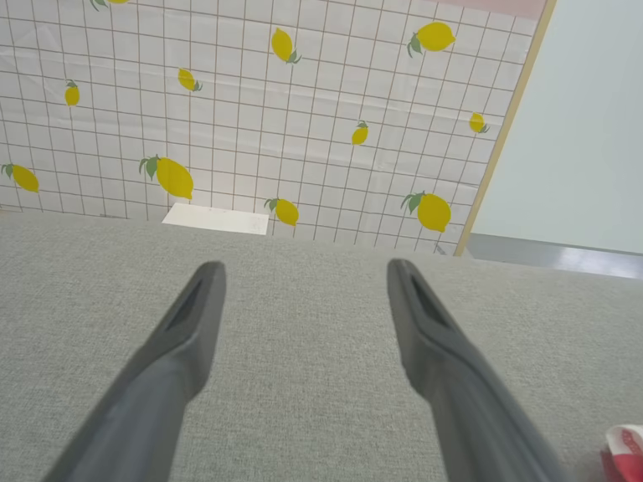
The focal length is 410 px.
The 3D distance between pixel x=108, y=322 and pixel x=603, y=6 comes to 45.5 in.
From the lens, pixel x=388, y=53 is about 30.5 in away.
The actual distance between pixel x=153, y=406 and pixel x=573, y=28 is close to 45.9 in.
